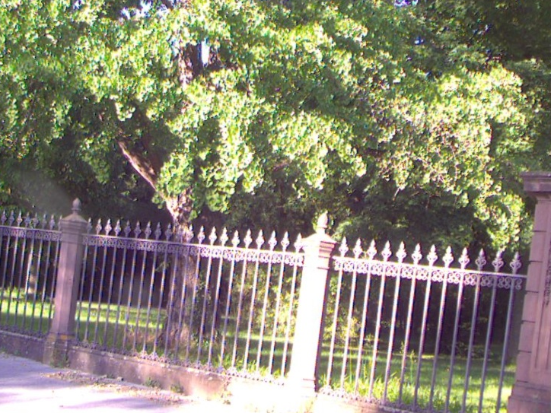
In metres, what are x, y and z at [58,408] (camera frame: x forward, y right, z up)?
(7.51, -2.27, -2.02)

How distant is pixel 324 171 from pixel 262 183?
0.75m

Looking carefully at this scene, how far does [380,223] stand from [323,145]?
48.1 feet

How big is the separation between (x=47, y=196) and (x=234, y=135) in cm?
2238

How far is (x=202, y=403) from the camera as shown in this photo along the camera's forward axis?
860cm

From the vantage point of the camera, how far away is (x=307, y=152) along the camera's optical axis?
29.1ft

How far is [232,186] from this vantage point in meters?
9.75

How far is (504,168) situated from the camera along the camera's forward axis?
1336 centimetres

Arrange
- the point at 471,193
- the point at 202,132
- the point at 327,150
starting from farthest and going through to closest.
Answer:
the point at 471,193
the point at 202,132
the point at 327,150

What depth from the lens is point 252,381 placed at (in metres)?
8.58

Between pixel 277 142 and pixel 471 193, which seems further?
pixel 471 193

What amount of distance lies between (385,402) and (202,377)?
228 centimetres

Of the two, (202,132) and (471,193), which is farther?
(471,193)

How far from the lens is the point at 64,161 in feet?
89.4

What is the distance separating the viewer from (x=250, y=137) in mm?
9008

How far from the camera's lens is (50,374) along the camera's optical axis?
9329 millimetres

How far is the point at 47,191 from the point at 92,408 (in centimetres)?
2211

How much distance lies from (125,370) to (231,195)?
8.43 feet

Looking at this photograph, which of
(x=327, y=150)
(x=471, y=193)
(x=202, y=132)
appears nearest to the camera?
(x=327, y=150)

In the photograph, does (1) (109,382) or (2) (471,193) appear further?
(2) (471,193)

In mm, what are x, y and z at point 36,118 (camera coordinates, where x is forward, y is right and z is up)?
(13243, -4233, 1489)

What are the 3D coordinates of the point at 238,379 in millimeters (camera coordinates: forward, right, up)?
(8661, -440, -1959)

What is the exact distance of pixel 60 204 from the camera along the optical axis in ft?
96.7
